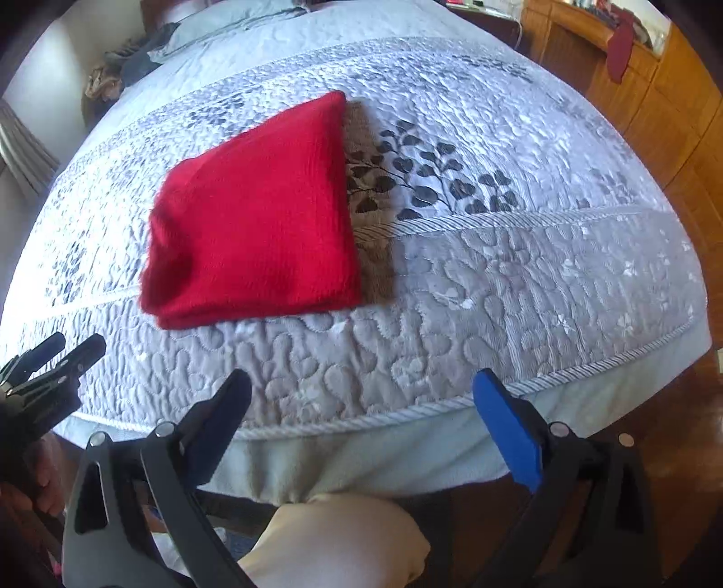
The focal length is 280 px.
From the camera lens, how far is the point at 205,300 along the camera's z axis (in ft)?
0.671

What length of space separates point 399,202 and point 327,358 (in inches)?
6.07

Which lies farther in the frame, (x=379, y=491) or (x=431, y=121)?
(x=431, y=121)

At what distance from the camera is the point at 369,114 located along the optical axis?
0.310 m

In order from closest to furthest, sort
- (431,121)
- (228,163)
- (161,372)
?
(161,372) < (228,163) < (431,121)

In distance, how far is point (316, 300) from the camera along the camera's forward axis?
0.197 meters

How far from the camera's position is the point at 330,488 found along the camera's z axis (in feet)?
0.585

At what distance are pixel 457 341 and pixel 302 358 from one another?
117 mm

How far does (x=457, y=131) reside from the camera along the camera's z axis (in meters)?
0.283

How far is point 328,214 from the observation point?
0.207m

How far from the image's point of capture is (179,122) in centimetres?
44.0

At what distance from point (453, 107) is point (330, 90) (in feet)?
0.662

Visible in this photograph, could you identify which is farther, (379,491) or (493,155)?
(493,155)

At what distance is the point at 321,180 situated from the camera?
21.6cm

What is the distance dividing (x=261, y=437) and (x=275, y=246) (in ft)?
0.503

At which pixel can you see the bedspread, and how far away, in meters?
(519, 270), 0.211 meters

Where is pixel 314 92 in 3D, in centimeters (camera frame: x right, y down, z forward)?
(-8.1, -34.5, 36.8)

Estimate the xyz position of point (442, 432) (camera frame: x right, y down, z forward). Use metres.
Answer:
(0.058, 0.099, 0.180)
